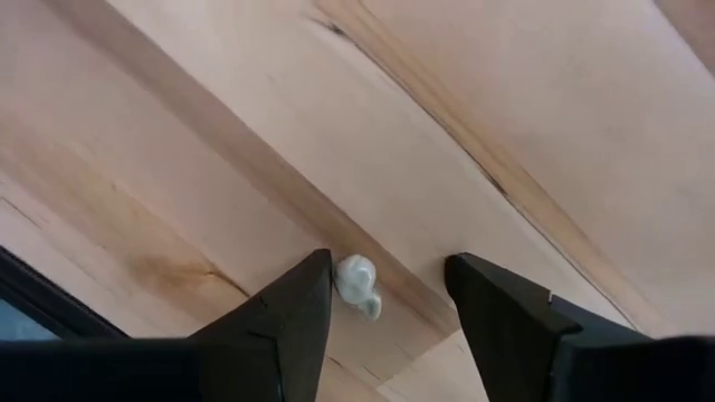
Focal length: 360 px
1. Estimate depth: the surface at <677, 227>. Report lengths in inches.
3.5
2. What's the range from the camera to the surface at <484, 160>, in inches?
3.4
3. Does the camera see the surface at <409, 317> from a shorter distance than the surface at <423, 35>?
no
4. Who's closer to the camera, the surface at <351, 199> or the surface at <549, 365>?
surface at <549, 365>
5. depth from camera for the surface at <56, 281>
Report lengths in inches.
4.4
